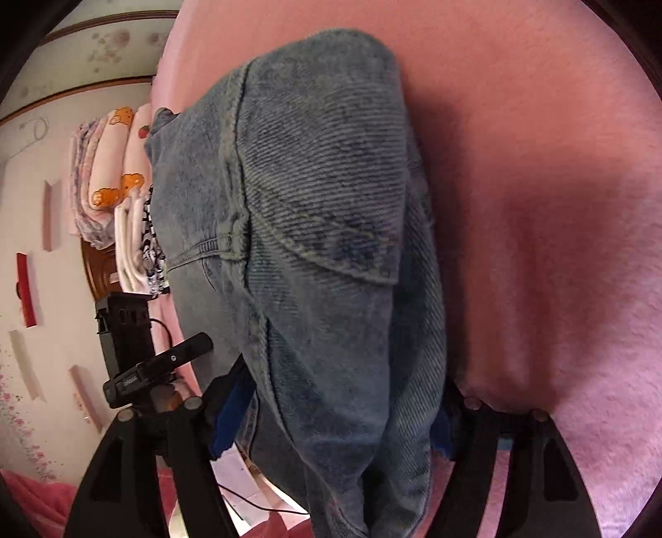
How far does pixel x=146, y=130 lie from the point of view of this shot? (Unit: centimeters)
~88.7 cm
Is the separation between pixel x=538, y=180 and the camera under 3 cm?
no
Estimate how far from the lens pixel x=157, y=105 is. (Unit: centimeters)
~66.2 cm
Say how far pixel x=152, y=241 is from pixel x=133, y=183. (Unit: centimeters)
~70.9 cm
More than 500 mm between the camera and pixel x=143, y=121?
yes
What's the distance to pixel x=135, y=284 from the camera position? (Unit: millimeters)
~523 mm
